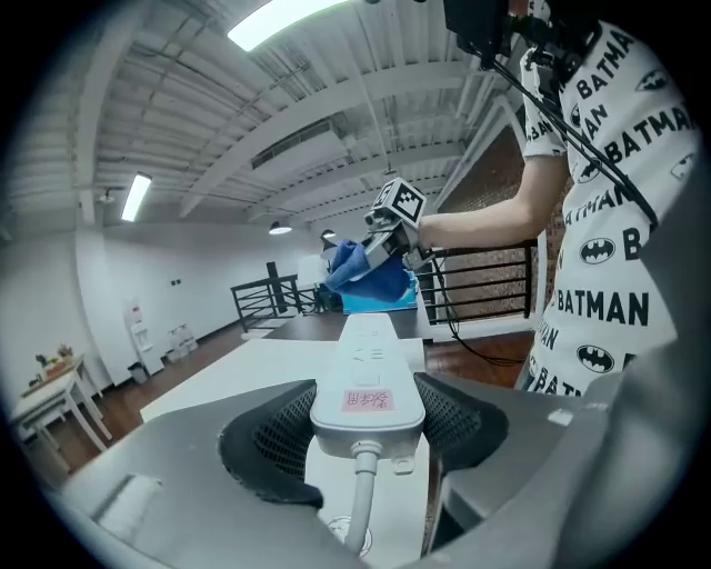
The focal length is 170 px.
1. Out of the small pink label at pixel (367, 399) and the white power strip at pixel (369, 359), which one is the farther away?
The white power strip
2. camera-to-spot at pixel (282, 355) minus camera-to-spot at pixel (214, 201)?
-227 centimeters
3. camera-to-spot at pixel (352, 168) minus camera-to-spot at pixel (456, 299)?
123 centimeters
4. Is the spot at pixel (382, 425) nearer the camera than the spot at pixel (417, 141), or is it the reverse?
The spot at pixel (382, 425)
